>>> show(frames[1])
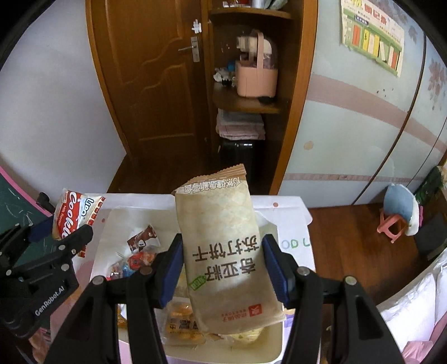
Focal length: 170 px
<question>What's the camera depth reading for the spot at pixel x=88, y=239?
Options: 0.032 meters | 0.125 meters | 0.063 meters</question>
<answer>0.125 meters</answer>
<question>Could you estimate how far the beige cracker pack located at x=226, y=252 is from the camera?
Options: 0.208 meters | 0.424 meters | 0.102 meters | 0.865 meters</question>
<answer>0.102 meters</answer>
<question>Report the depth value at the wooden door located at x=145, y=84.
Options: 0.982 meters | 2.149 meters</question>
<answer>0.982 meters</answer>
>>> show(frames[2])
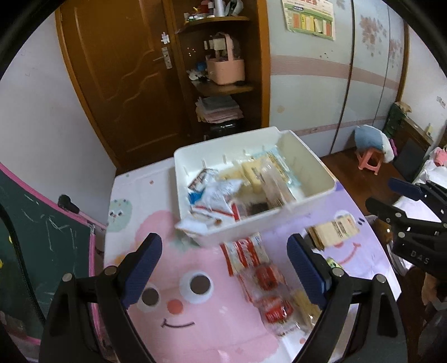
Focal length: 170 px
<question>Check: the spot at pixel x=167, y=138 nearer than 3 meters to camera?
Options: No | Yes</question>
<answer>Yes</answer>
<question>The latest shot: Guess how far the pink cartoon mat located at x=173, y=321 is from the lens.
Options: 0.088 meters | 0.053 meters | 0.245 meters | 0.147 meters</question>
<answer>0.245 meters</answer>
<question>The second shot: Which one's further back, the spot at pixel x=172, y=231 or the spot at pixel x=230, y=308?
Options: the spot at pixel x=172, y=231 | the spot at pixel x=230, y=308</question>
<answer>the spot at pixel x=172, y=231</answer>
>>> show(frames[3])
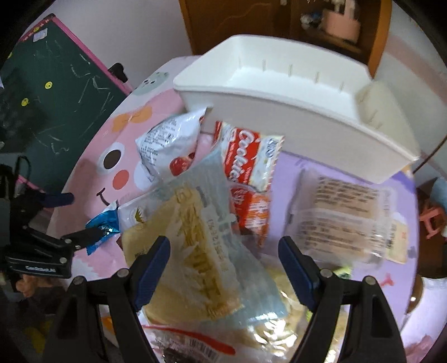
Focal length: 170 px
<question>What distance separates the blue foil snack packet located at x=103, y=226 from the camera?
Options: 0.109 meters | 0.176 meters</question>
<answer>0.176 meters</answer>
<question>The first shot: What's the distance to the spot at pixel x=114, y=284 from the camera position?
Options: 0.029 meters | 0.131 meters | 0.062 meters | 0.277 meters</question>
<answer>0.062 meters</answer>
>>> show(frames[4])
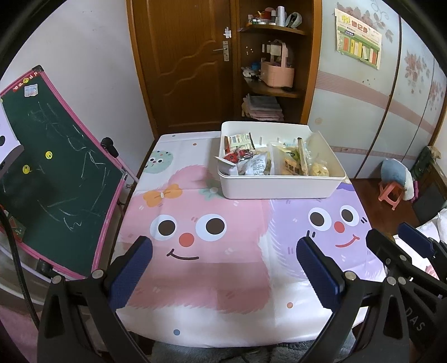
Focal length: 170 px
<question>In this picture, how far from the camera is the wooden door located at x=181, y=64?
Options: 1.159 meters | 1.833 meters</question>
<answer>1.159 meters</answer>
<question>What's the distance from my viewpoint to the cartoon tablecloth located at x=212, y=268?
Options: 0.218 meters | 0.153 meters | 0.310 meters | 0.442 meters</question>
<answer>0.310 meters</answer>
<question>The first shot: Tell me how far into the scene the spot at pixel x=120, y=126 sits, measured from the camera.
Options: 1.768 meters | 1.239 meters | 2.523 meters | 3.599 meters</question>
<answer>1.239 meters</answer>
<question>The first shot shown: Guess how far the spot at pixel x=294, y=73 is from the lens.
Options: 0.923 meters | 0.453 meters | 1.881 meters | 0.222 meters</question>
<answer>0.453 meters</answer>
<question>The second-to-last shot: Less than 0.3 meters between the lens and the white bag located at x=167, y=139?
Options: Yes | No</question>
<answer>Yes</answer>
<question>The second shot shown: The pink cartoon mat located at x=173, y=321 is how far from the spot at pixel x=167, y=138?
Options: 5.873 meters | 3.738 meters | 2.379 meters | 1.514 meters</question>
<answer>1.514 meters</answer>
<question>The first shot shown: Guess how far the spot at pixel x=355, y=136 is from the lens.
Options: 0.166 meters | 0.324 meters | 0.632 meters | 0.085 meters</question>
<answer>0.632 meters</answer>
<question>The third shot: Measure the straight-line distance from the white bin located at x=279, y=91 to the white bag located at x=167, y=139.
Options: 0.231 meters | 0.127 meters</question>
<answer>0.231 meters</answer>
